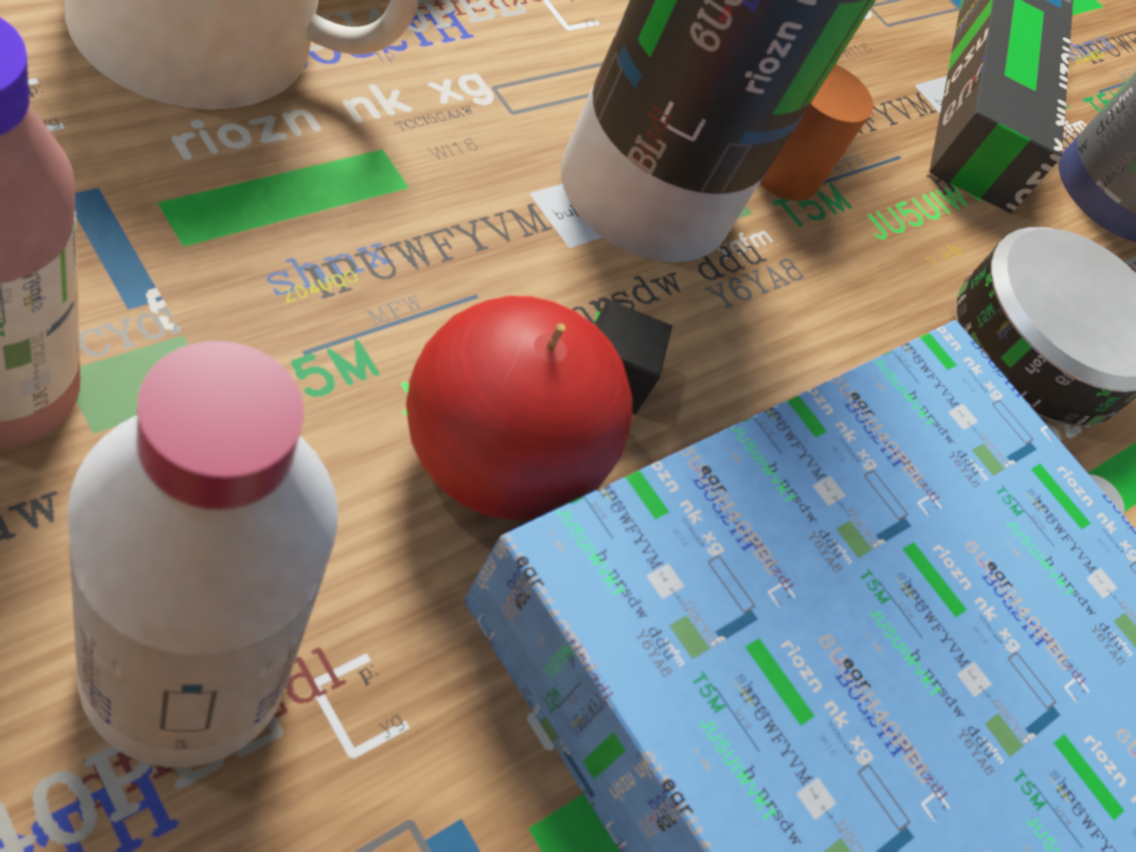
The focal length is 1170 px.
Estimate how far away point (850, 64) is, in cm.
58.7
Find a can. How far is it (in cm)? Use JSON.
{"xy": [1056, 323], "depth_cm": 47.1}
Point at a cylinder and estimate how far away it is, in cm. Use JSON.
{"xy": [820, 137], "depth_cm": 48.5}
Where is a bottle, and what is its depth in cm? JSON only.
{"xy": [197, 556], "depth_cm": 22.8}
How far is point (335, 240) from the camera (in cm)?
42.3
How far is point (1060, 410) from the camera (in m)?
0.479
